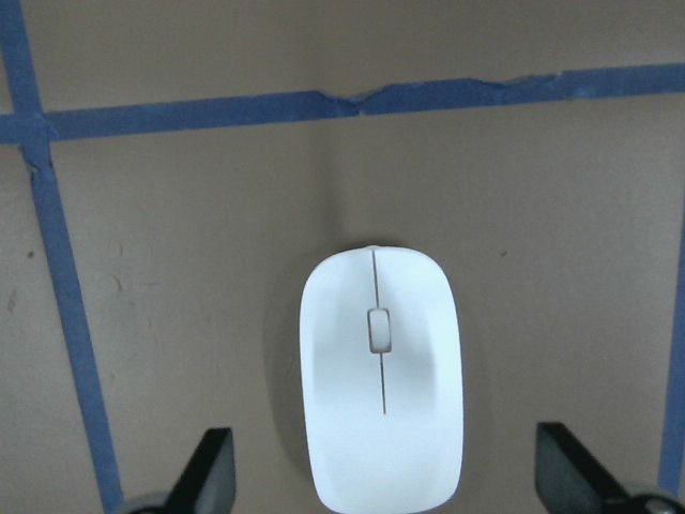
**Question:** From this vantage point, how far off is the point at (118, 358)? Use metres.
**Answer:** 0.20

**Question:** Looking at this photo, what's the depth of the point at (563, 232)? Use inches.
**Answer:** 7

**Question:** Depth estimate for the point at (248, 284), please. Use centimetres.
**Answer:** 19

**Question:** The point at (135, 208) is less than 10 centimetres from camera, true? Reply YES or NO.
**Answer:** NO

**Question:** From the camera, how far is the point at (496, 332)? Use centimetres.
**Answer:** 20

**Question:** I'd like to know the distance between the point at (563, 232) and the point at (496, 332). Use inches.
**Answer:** 2

